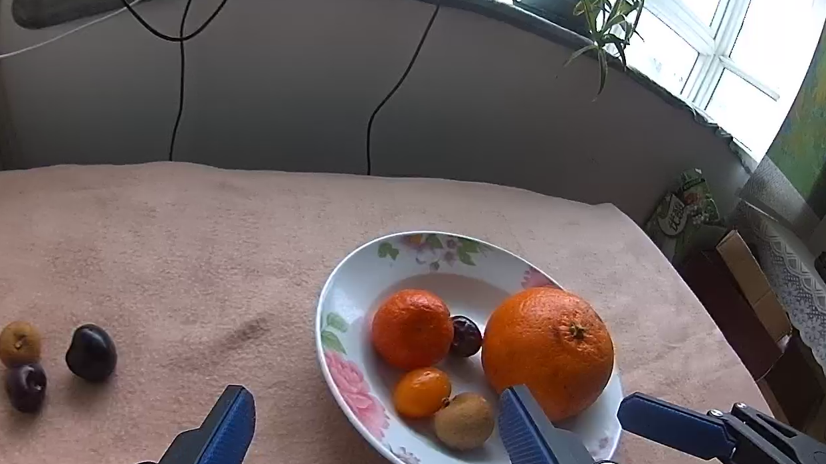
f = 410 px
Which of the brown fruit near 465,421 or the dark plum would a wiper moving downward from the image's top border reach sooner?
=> the dark plum
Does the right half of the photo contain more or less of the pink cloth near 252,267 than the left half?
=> less
